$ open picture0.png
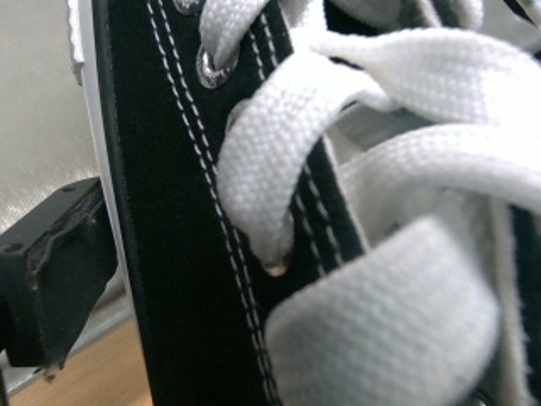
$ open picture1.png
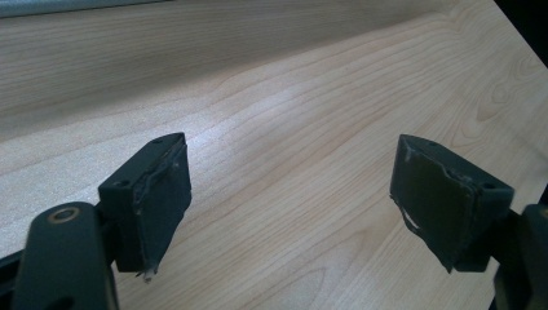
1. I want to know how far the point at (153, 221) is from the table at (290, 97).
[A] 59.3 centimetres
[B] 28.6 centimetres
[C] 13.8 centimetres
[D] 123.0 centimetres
C
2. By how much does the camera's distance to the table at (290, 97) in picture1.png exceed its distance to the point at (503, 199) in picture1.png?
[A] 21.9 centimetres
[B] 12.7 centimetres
B
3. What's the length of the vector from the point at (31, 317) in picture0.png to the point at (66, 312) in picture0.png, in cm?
0.8 centimetres
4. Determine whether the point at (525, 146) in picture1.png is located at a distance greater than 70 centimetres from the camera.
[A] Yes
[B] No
B
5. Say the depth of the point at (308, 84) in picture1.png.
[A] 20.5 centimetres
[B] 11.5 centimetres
A
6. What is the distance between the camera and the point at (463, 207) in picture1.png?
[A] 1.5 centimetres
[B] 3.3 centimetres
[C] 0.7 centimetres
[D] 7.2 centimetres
D
